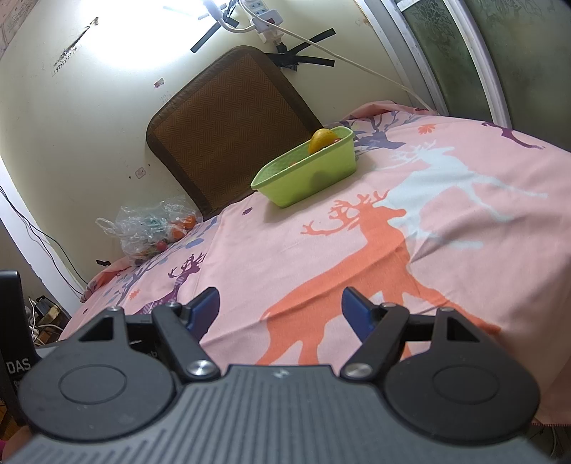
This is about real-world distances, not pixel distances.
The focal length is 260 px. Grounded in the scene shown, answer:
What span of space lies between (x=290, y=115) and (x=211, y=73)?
0.22 m

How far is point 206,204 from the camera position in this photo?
690mm

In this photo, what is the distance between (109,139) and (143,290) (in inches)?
18.68

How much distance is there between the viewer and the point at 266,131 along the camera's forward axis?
60.5cm

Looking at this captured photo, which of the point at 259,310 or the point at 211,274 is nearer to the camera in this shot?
the point at 259,310

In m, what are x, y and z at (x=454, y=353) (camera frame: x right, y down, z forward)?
(0.048, 0.034, 0.054)

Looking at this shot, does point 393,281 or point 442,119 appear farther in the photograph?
point 442,119

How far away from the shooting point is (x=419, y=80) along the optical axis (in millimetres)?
521

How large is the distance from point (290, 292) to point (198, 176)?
51.9 centimetres

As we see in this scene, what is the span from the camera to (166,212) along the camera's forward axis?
2.205ft

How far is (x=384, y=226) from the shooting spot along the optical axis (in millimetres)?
222

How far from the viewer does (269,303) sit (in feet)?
0.74

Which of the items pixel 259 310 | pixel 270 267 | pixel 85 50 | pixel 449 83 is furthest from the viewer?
pixel 85 50

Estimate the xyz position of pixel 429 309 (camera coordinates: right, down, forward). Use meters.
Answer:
(0.093, 0.050, 0.138)

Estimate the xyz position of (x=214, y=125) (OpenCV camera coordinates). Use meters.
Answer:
(-0.154, -0.249, 0.601)

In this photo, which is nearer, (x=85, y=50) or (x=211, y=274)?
(x=211, y=274)

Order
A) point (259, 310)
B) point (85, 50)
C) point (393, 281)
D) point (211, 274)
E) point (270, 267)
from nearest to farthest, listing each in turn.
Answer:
1. point (393, 281)
2. point (259, 310)
3. point (270, 267)
4. point (211, 274)
5. point (85, 50)

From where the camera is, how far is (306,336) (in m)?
0.18

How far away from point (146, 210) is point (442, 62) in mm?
846

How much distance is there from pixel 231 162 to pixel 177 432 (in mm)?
643

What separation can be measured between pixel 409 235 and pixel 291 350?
12.7 centimetres

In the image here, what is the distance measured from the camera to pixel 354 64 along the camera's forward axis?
20.85 inches

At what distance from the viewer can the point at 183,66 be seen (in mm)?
551
